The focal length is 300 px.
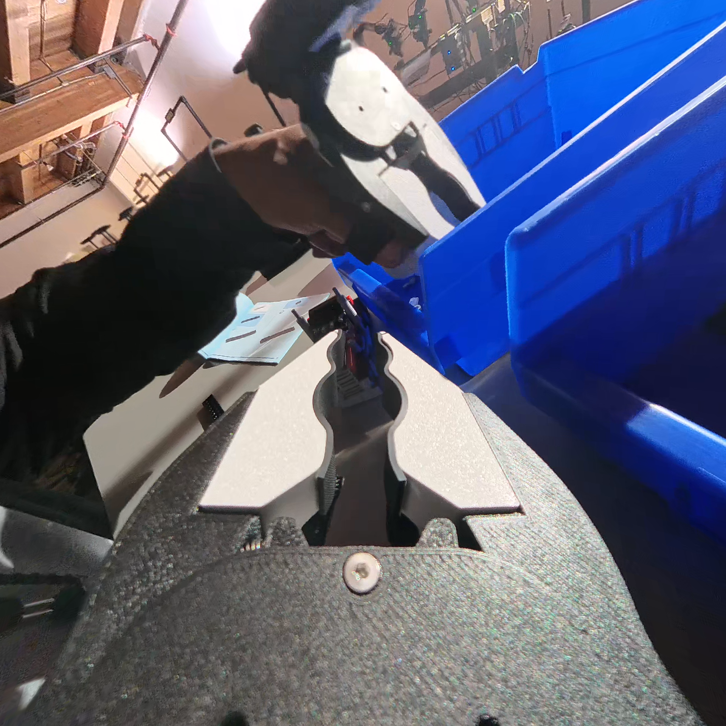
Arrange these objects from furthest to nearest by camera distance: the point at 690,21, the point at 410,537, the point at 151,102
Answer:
the point at 151,102
the point at 690,21
the point at 410,537

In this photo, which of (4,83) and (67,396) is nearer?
(67,396)

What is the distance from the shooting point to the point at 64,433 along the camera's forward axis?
0.298 meters

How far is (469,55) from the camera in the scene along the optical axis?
6.804 feet

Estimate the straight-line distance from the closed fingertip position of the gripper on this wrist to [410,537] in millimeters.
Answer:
108

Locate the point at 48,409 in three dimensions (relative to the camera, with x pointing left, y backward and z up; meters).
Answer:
(0.285, -0.276, -0.042)

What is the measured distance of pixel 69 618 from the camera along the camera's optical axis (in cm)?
20.1

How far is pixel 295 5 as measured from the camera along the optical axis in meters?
0.136

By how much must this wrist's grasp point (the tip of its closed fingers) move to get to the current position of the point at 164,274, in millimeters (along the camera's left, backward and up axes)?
(157, -90, 56)

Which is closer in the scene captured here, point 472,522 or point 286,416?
point 472,522

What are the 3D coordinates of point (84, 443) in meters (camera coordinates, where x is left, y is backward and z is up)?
(0.465, -0.509, -0.135)

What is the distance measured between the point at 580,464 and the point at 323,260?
47.6 centimetres

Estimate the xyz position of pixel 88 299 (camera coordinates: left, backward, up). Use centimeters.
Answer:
(22.6, -25.0, 5.2)

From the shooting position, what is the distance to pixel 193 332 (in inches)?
11.13

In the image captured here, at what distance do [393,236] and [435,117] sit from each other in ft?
12.698

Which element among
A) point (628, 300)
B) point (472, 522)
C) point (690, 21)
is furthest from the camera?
point (690, 21)

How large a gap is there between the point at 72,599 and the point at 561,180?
0.385 m

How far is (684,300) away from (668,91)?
0.305ft

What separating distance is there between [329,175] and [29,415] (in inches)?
13.03

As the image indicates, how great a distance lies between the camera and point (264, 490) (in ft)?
0.219

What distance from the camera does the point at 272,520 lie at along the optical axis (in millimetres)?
63

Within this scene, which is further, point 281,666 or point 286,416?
point 286,416

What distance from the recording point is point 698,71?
136 millimetres

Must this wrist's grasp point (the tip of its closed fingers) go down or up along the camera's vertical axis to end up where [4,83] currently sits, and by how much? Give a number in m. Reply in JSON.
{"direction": "up", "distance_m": 3.443}

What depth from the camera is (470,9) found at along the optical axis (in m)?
2.191

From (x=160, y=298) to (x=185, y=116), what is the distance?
5.324m

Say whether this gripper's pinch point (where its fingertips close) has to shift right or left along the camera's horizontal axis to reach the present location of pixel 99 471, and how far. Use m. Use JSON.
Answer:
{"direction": "left", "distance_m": 0.352}
